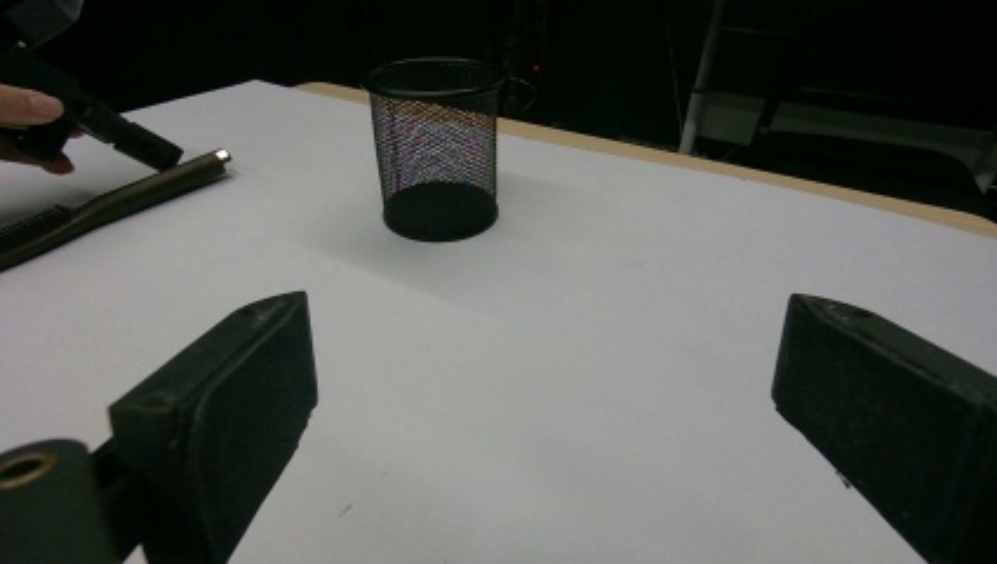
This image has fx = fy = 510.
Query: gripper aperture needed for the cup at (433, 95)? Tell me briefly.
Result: Side to side, the width of the cup at (433, 95) is about 2.9 in.
